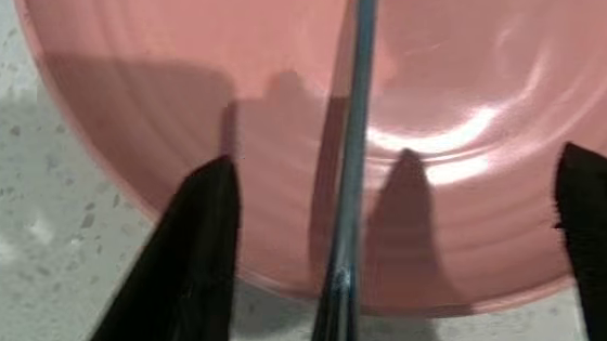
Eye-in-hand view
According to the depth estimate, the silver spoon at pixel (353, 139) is 178 mm from the camera.
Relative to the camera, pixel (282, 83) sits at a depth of 190 mm.
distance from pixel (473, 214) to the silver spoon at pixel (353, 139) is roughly 37 mm
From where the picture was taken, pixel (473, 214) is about 181 mm away.
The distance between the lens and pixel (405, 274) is 173 mm.
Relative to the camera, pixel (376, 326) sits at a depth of 192 mm.
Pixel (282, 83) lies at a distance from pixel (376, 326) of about 71 mm.
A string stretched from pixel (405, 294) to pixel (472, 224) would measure 27 mm.
